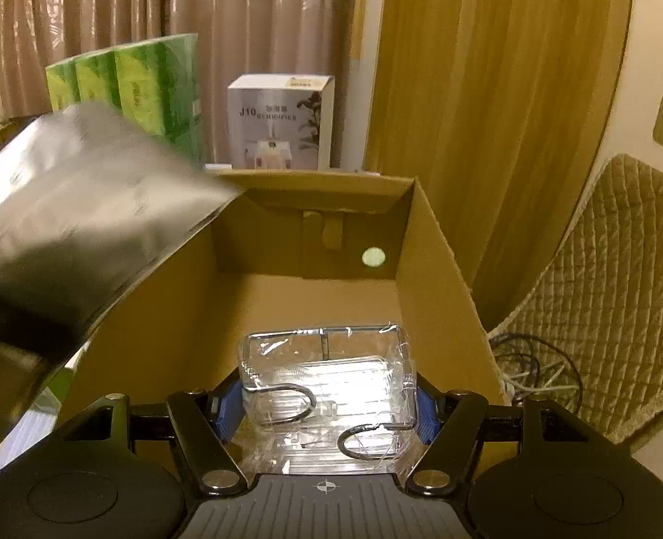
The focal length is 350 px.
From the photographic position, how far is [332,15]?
1.091 m

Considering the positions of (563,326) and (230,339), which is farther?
(563,326)

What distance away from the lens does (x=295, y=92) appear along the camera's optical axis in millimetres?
427

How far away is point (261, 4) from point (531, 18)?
1.033 meters

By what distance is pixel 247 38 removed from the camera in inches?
45.17

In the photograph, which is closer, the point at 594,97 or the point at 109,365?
the point at 109,365

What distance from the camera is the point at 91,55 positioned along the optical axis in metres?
0.349

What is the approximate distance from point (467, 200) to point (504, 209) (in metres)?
0.090

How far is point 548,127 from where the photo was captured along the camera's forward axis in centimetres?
56.9

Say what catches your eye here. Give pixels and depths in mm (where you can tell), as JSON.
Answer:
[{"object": "white box", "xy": [279, 120], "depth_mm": 452}, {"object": "clear plastic box", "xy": [326, 388]}]

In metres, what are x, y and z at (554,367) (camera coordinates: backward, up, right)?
(-0.577, -0.181, 0.430)

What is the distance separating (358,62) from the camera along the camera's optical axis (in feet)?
2.717

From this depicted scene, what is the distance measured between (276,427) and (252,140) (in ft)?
1.457

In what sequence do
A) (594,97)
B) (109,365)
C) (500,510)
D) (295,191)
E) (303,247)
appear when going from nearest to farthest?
1. (500,510)
2. (109,365)
3. (295,191)
4. (303,247)
5. (594,97)

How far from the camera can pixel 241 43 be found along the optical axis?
3.808 ft

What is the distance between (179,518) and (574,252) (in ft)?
2.420

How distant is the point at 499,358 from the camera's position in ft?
2.398

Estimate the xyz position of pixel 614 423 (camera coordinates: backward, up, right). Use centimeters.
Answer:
(-39.1, -23.1, 44.4)
